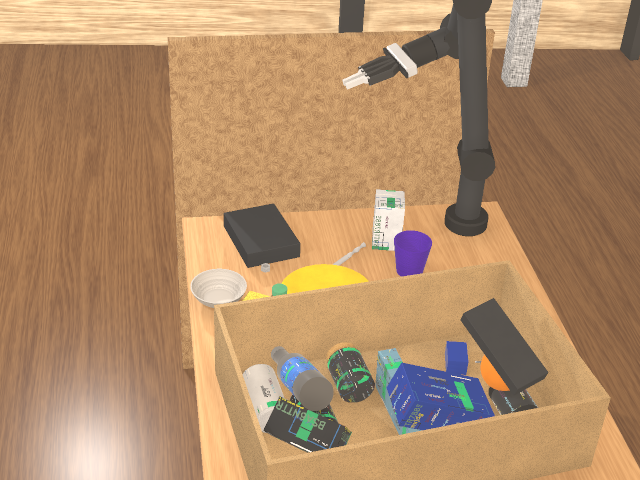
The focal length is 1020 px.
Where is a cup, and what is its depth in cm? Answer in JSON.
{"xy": [411, 252], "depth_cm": 219.8}
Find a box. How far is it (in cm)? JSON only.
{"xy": [387, 218], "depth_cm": 228.7}
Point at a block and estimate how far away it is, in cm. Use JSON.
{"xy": [456, 357], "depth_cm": 199.7}
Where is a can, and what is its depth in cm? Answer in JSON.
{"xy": [262, 391], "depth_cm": 185.3}
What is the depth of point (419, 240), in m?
2.268
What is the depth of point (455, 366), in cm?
199.6
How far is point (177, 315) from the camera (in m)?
3.186
